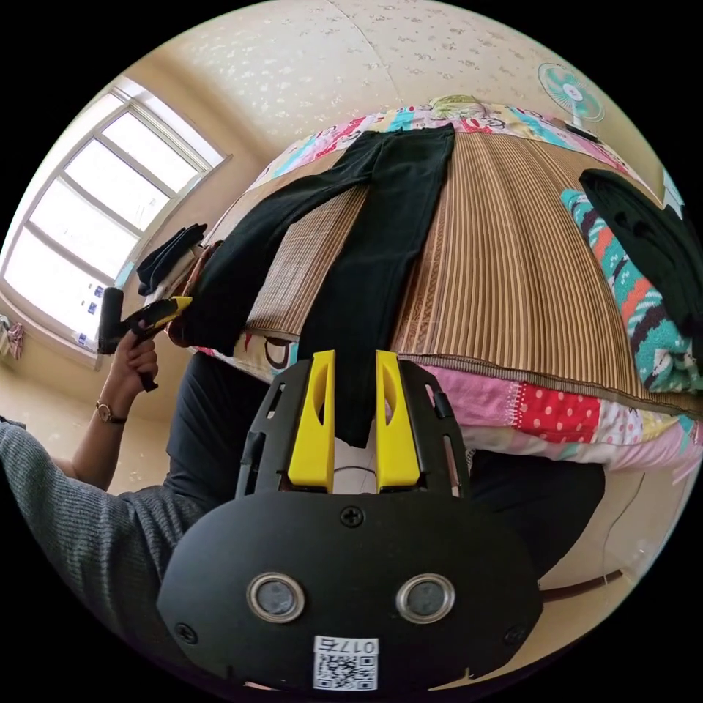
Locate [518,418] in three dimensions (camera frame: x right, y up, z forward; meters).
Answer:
(0.172, -0.062, 0.170)

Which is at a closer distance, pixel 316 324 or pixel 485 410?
pixel 485 410

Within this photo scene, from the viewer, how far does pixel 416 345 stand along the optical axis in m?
0.239

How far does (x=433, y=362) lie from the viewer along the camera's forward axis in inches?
8.84

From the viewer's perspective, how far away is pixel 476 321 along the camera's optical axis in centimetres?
21.4

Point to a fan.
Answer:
[570,91]

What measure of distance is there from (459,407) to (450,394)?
18 mm

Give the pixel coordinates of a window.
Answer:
(88, 220)

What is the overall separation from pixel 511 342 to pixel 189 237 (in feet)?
3.531

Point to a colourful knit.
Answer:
(638, 307)

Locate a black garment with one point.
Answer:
(659, 228)

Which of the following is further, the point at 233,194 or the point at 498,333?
the point at 233,194

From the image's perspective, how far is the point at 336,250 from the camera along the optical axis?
35.3cm

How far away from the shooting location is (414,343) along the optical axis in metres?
0.241

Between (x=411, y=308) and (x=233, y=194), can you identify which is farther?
(x=233, y=194)

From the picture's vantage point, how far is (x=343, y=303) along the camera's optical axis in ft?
0.962

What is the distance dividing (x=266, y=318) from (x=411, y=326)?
26.8 centimetres

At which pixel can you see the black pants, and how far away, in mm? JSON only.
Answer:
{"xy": [389, 220], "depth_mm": 321}

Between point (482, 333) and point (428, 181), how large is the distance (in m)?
0.356

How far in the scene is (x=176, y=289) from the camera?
636 millimetres

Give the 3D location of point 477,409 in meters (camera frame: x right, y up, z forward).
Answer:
(0.134, -0.055, 0.196)

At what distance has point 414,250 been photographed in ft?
0.910
